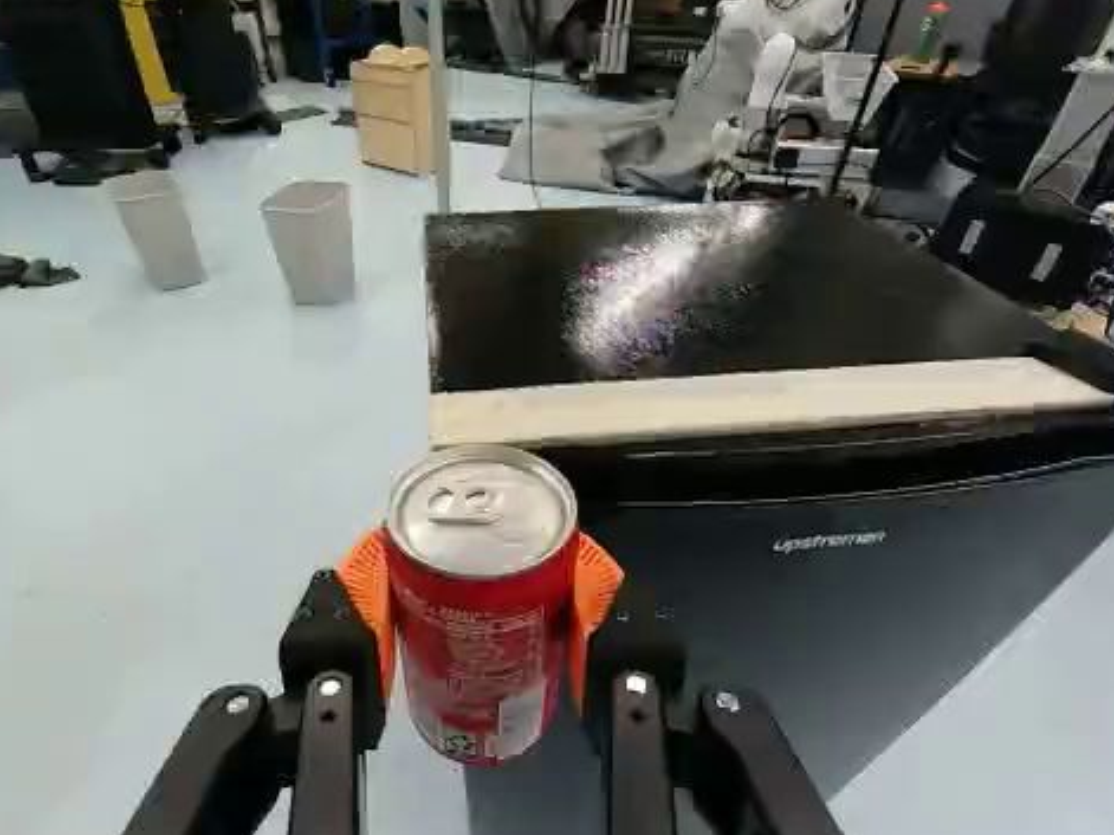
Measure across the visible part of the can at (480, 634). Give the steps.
Real size ~ 11.3 cm
Edge pixels: (480, 448), (480, 762)
Size in pixels = 762 - 448 = 314 px
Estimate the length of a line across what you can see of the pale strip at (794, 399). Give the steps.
Real size ~ 42.4 cm
Edge pixels: (430, 424), (1079, 380)
Size in pixels = sqrt((1079 - 430)**2 + (424 - 380)**2) = 650 px
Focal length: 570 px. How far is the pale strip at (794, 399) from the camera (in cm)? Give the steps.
Depth = focal length * real size / size in pixels = 570 * 42.4 / 650 = 37.2 cm
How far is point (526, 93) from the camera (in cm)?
542.5
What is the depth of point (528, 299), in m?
0.469
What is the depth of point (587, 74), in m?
5.457
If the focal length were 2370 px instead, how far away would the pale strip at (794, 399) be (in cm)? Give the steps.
Depth = focal length * real size / size in pixels = 2370 * 42.4 / 650 = 154.6 cm
